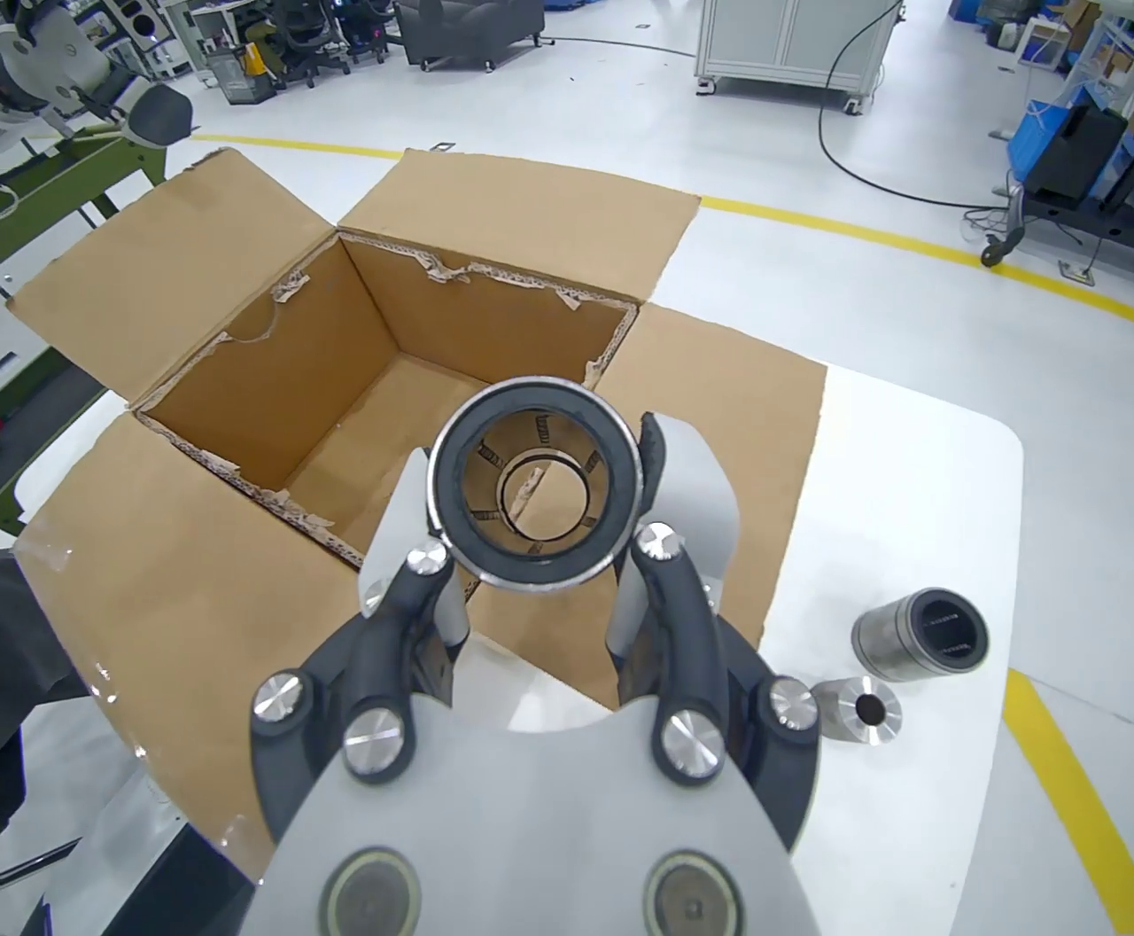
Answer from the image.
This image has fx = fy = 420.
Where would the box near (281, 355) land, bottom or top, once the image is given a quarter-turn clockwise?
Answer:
top
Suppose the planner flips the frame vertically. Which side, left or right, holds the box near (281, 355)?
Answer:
left
